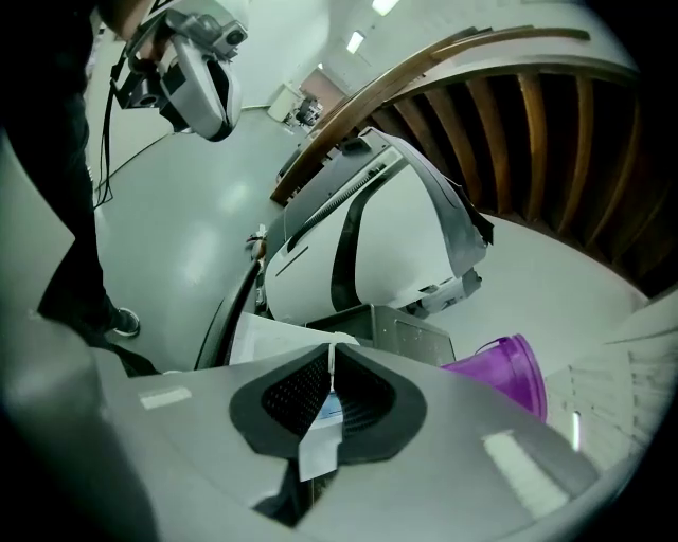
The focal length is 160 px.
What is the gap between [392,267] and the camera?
16.50 inches

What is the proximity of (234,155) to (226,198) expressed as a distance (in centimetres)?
76.7

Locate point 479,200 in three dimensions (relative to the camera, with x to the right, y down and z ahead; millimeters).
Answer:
(1391, -643, 1188)

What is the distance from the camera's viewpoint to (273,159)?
189.8 cm

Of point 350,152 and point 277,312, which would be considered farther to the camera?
point 277,312

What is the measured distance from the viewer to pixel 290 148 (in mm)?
2487

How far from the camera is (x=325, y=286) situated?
508mm

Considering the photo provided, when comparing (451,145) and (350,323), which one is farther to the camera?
(451,145)

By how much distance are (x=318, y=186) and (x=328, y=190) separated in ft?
0.32

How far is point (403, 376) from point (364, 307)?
0.15 metres

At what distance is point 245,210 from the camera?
1.19 metres

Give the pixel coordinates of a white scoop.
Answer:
(319, 444)

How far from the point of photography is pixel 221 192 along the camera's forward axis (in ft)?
3.56

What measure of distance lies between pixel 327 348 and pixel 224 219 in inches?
50.66

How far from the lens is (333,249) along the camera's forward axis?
1.628ft

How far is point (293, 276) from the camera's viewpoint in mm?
602

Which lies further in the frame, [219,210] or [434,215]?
[219,210]

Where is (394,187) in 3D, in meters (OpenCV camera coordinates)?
(0.157, -0.214, 0.395)
